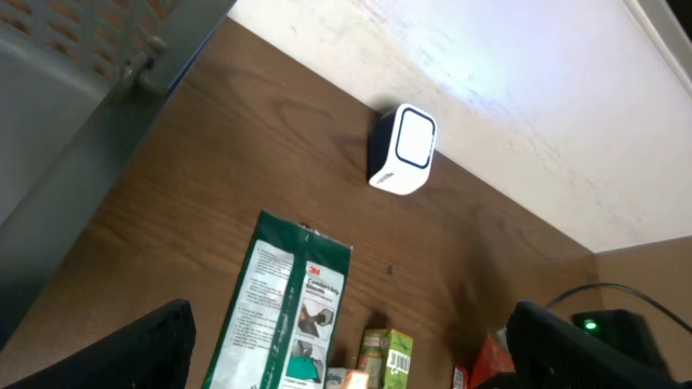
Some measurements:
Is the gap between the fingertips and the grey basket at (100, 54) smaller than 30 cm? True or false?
False.
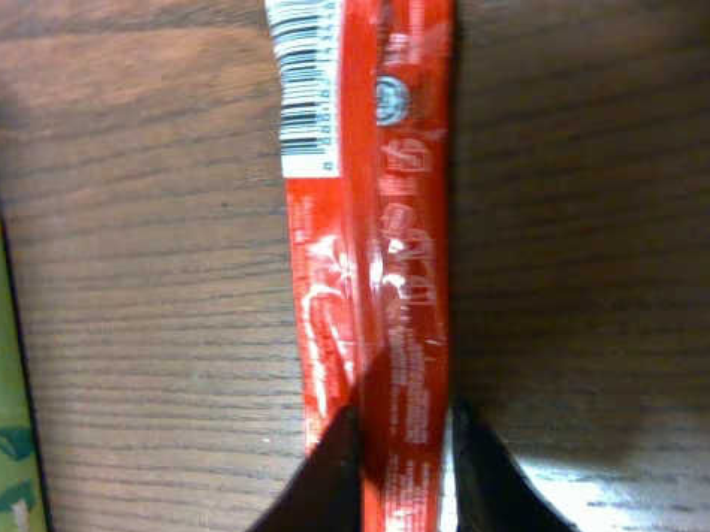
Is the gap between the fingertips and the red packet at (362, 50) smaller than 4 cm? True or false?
False.
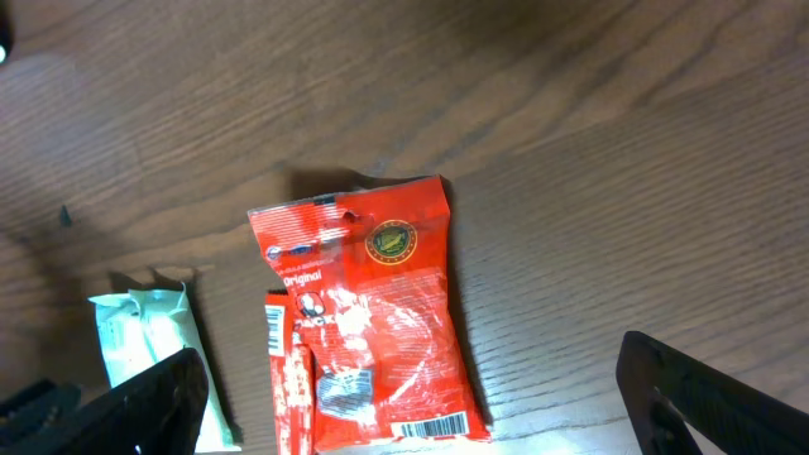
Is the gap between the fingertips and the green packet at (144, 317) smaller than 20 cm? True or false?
False.
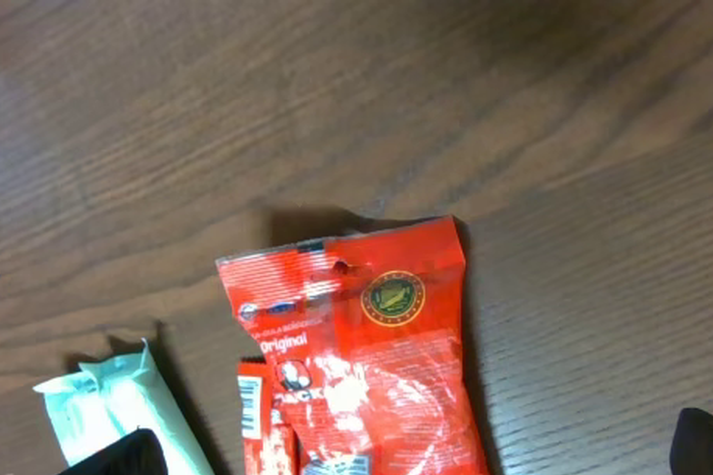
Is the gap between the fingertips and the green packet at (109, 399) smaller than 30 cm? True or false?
True.
